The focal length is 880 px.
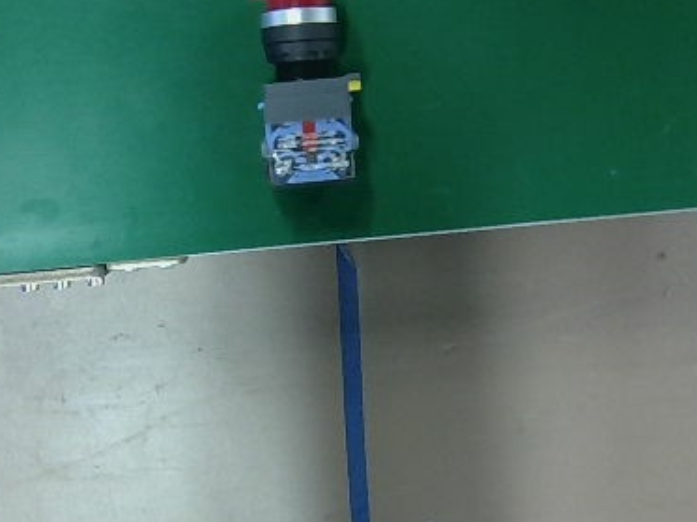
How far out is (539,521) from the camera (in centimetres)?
48.2

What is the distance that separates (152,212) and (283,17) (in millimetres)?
96

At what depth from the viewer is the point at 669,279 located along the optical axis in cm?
46.3

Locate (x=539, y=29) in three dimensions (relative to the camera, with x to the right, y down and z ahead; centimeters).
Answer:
(7.9, -9.6, 37.4)

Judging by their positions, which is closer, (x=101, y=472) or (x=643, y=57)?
(x=643, y=57)

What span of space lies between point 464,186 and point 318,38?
8.7cm

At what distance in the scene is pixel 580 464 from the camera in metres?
0.48

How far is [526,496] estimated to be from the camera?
0.48 m

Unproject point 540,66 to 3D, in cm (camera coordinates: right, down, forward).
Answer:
(8.0, -8.1, 37.5)

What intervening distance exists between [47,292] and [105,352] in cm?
4.2

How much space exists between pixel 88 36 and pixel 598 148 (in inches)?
8.61

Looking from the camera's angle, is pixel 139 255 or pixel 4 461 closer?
pixel 139 255

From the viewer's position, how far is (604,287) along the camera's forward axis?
0.46 metres

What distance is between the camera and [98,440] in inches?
17.72

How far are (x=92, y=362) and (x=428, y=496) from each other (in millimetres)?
194

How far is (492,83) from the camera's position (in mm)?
375

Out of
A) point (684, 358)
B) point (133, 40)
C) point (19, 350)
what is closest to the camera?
point (133, 40)

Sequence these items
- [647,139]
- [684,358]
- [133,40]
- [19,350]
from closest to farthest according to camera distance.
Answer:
[133,40]
[647,139]
[19,350]
[684,358]

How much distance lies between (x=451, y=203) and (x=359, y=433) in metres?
0.15

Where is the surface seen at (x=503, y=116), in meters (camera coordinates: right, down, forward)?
(0.065, -0.060, 0.376)

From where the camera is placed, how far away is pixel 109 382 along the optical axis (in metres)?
0.45

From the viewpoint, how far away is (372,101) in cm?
37.1

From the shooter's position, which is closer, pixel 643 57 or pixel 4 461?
pixel 643 57
